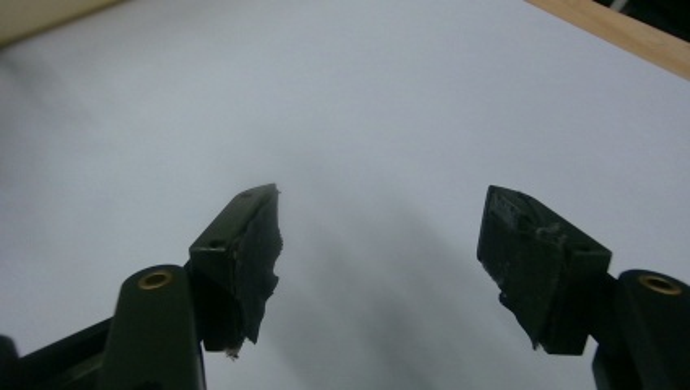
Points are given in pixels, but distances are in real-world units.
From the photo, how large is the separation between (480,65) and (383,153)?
0.123 m

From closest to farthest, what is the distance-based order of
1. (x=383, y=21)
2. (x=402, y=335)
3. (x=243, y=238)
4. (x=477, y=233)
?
(x=243, y=238) < (x=402, y=335) < (x=477, y=233) < (x=383, y=21)

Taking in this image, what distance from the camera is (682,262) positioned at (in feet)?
0.653

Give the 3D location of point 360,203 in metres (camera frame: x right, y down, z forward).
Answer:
(0.009, 0.005, 0.207)

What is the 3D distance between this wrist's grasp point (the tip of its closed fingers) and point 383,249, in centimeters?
8.5

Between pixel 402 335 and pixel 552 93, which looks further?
pixel 552 93

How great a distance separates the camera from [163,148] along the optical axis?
8.66 inches

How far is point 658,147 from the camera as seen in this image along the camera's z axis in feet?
0.801

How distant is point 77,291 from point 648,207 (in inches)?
12.81

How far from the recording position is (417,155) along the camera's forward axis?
0.749 feet

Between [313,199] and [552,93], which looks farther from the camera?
[552,93]

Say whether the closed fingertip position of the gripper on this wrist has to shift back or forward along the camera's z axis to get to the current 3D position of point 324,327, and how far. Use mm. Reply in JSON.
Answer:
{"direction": "forward", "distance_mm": 58}

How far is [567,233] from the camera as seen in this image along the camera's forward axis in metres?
0.073

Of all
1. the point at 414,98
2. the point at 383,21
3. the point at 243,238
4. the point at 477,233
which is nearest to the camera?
the point at 243,238

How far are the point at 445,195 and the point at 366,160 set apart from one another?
5.3 cm

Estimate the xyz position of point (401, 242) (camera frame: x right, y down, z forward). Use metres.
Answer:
(0.031, 0.027, 0.196)

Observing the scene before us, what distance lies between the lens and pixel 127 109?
0.771 ft

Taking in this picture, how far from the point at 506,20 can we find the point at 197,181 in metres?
0.295

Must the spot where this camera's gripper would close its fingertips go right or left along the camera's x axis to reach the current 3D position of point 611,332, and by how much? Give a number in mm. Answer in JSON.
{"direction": "right", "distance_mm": 40}

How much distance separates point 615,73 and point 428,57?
0.153 meters

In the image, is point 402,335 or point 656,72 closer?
point 402,335

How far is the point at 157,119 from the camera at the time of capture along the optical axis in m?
0.232

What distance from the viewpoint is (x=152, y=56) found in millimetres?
263

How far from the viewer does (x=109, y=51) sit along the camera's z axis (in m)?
0.264

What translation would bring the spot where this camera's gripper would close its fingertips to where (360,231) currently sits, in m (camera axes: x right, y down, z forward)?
(0.000, 0.014, 0.086)

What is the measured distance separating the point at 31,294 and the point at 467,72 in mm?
305

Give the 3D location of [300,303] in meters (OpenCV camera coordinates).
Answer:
(-0.022, 0.054, 0.176)
